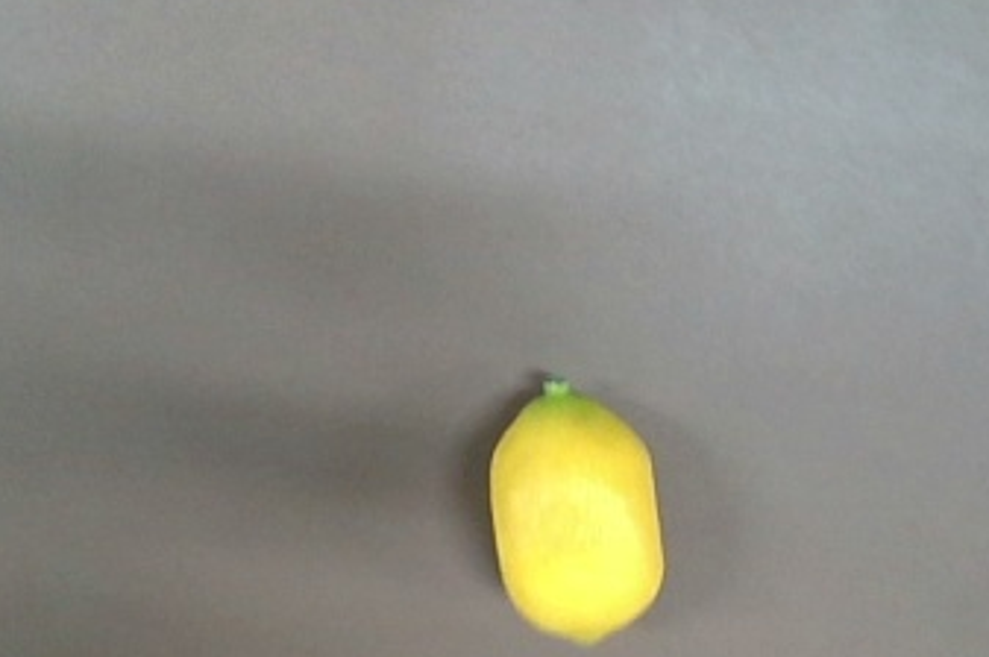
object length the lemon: 9.1 centimetres
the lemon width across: 5.3 centimetres
